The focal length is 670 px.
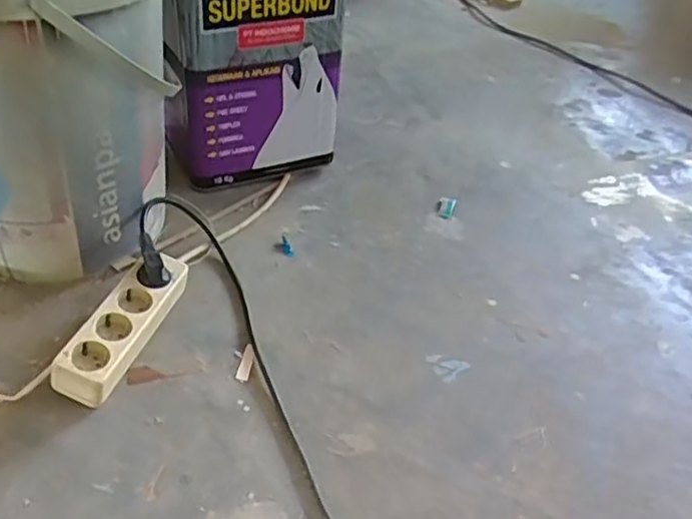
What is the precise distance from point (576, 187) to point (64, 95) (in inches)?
30.88

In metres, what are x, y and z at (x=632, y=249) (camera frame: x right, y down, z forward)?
(0.405, -0.013, 0.971)

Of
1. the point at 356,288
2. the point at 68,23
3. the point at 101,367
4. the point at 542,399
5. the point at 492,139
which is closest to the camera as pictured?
the point at 68,23

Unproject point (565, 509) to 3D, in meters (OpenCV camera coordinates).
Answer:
(0.203, 0.232, 0.632)

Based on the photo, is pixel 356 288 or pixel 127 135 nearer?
pixel 127 135

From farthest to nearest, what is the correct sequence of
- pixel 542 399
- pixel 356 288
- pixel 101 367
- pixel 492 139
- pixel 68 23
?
pixel 492 139 → pixel 356 288 → pixel 542 399 → pixel 101 367 → pixel 68 23

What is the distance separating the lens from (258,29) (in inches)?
32.79

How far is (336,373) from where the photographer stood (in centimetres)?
72.3

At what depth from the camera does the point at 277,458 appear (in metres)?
0.629

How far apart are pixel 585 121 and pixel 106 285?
0.923 m

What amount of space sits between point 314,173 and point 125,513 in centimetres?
60.4

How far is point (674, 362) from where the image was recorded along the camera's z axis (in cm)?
80.0

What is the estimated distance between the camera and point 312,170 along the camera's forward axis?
1.034 metres

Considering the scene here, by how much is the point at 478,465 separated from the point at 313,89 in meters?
0.556

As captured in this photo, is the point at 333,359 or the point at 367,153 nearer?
the point at 333,359

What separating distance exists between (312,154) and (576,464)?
58.1 centimetres

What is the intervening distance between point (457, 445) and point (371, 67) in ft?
2.865

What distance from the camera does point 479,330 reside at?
803 mm

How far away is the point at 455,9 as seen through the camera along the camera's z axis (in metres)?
1.715

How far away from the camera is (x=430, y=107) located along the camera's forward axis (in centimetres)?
125.8

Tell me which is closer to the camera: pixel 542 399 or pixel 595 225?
pixel 542 399

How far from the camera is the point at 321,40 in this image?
2.948 ft

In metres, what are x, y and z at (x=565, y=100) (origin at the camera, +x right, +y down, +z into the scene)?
(0.428, -0.311, 1.333)
